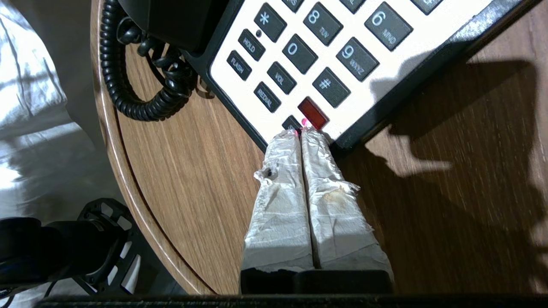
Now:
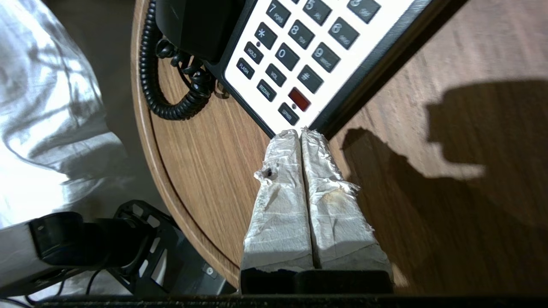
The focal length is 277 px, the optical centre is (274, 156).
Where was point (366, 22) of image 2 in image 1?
[426, 12]
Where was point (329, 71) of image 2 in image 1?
[360, 79]
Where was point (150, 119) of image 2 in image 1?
[116, 117]
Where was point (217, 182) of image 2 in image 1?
[197, 198]
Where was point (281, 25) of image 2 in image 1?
[294, 9]
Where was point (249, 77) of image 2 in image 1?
[244, 77]
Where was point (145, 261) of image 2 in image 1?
[115, 267]
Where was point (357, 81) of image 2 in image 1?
[402, 97]
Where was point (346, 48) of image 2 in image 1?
[391, 49]
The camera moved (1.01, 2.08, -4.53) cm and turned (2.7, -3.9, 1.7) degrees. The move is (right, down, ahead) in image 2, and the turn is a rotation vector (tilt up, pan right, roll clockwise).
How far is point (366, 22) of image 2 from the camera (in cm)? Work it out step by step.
Same point in image 1: (426, 12)
Lens distortion: small
With the camera's turn undone = (426, 12) rotated by (-2.7, 3.9, -1.7) degrees = (443, 18)
Disparity in x = 443 − 366 = 77 px
Pixels from centre = 443 − 274 = 169 px
Depth = (focal length × move right − pixels from centre × move ahead) ÷ disparity = (277 × 1.01 − 169 × (-4.53)) ÷ 77 = (279.77 − (-765.57)) ÷ 77 = 1045.34 ÷ 77 = 13.6 cm
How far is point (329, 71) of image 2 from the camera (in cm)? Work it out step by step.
Same point in image 1: (360, 79)
Lens distortion: small
With the camera's turn undone = (360, 79) rotated by (-2.7, 3.9, -1.7) degrees = (378, 88)
Disparity in x = 378 − 329 = 49 px
Pixels from centre = 378 − 274 = 104 px
Depth = (focal length × move right − pixels from centre × move ahead) ÷ disparity = (277 × 1.01 − 104 × (-4.53)) ÷ 49 = (279.77 − (-471.12)) ÷ 49 = 750.89 ÷ 49 = 15.3 cm
